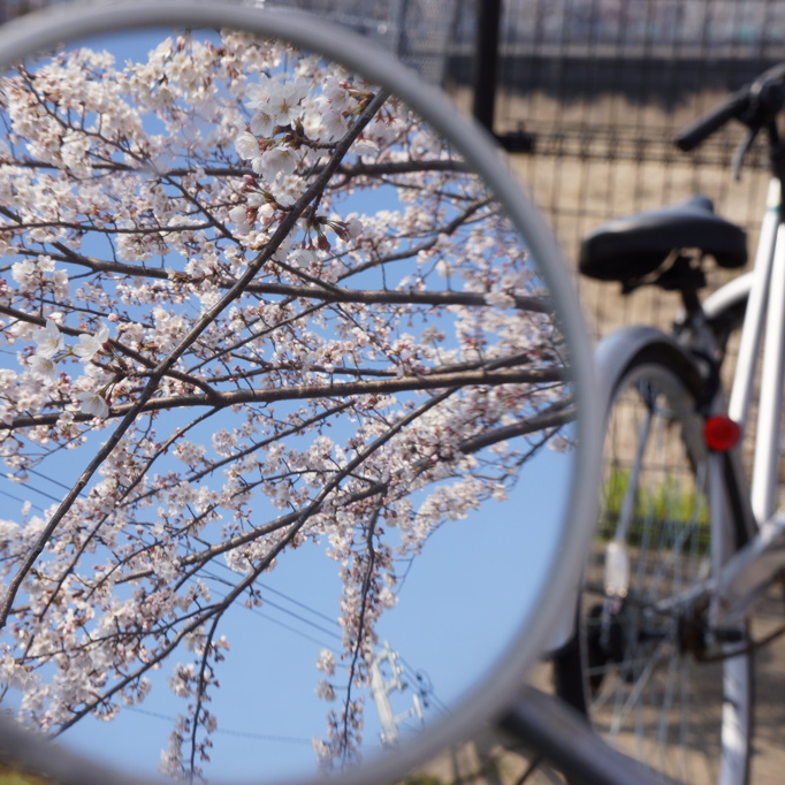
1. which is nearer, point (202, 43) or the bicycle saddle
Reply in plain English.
Point (202, 43), it seems.
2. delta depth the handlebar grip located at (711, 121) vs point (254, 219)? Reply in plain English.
Depth difference is 36.1 in.
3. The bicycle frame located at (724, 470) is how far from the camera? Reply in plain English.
Approximately 69.9 in.
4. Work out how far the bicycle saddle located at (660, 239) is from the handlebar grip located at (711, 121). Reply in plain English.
Estimated: 12.3 in.
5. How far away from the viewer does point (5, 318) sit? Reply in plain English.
Its depth is about 35.6 in.
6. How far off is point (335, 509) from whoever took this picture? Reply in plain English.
Its depth is about 37.5 in.
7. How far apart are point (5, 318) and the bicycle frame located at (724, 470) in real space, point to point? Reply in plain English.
Roughly 47.3 in in a straight line.
